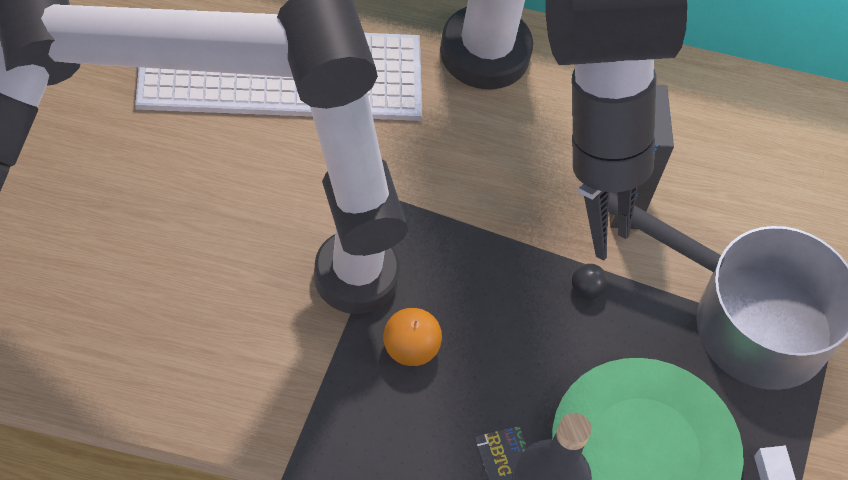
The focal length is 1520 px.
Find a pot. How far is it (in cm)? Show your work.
Pixel: (765, 300)
Edges: (726, 372), (746, 232)
Span in pixels = sqrt((746 - 726)**2 + (372 - 232)**2) = 141 px
Actual span ~ 16.6 cm
Distance = focal length * actual span / span in pixels = 1520 * 16.6 / 141 = 179.0 cm
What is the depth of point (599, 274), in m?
1.796
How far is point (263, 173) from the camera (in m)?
1.870
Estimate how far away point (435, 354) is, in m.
1.734
